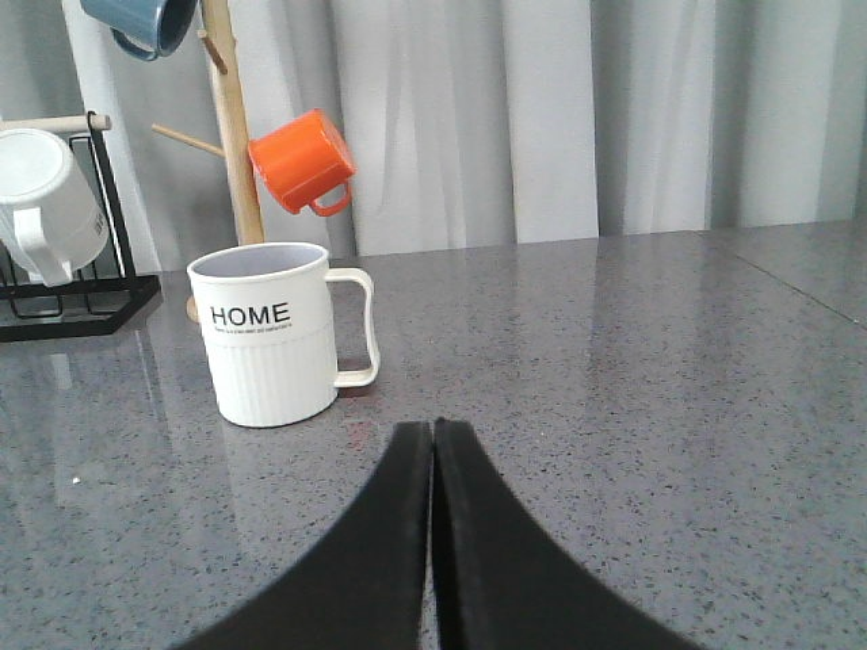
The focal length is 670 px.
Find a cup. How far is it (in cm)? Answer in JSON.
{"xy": [263, 298], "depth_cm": 37.3}
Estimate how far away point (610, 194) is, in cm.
76.5
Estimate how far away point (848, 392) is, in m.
0.400
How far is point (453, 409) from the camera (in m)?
0.410
